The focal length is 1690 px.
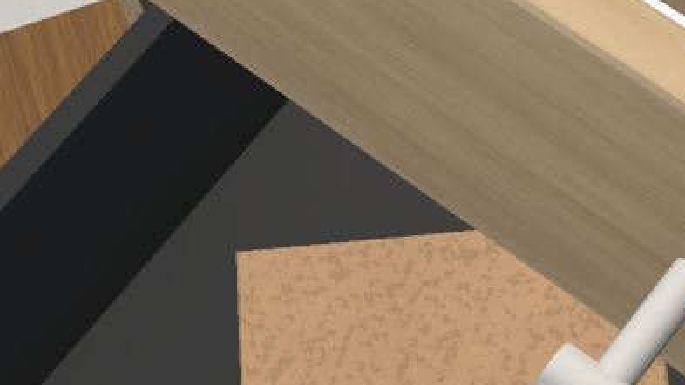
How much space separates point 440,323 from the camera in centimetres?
47.4

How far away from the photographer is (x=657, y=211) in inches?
11.59

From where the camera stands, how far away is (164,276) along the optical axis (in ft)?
1.733

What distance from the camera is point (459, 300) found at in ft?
1.563

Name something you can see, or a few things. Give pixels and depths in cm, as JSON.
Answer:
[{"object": "box", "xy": [408, 363], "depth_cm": 47.1}]

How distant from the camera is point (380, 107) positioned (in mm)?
354
